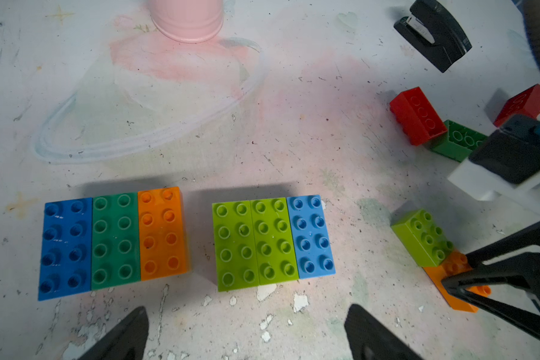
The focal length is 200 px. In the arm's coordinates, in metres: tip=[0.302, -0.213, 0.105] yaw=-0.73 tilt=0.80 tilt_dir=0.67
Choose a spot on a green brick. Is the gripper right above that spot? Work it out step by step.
Green brick: at (459, 140)
Where the gripper would land: (234, 292)
Offset right in the picture ≈ 0.270 m
Offset up in the picture ≈ 0.151 m
Picture right, in the arm's axes = (cos(yaw), sin(yaw)) = (cos(-0.73), sin(-0.73)) = (0.745, -0.667)
Picture up, in the arm's axes = (-sin(yaw), cos(yaw)) = (0.667, 0.745)
Move = offset right × picture right + offset up × picture up = 0.270 × (0.745, -0.667) + 0.151 × (0.667, 0.745) = (0.302, -0.068) m
New position = tip + move = (0.302, -0.213) + (0.302, -0.068) = (0.604, -0.281) m
Distance to move = √(0.302² + (-0.068)²) = 0.310 m
Lined up (within 0.02 m)? 0.310 ≥ 0.02, so no
